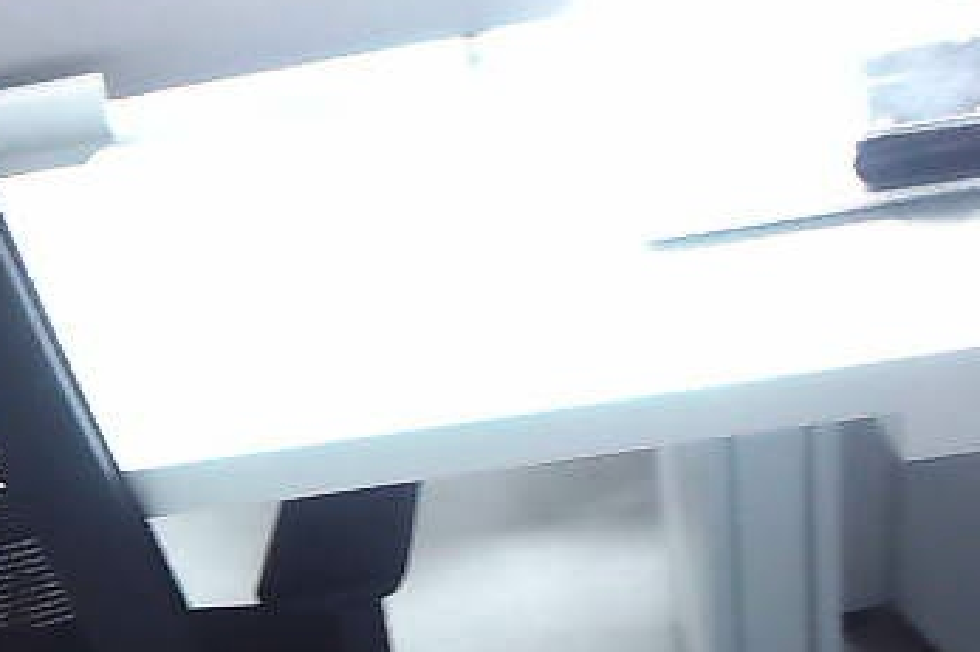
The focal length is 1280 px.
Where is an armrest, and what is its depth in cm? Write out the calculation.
Pixel: (343, 543)
Edge pixels: (269, 549), (410, 540)
Apparent span = √((410 − 269)² + (549 − 540)²) = 141 px
Actual span ≈ 7.8 cm
Depth = focal length × actual span ÷ apparent span = 1280 × 7.8 ÷ 141 = 70.8 cm
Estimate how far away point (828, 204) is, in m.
0.641
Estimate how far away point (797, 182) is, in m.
0.674
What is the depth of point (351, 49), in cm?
112.7
